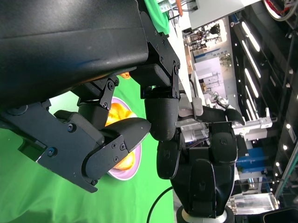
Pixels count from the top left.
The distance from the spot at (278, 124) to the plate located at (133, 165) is 6.103 metres.
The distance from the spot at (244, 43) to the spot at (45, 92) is 5.934 metres.
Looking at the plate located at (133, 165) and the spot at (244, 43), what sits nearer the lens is the plate located at (133, 165).
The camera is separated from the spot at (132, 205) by 0.451 metres.
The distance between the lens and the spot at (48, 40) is 0.063 metres.
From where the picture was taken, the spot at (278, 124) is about 5.249 metres away.
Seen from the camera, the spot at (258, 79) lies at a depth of 5.206 metres.
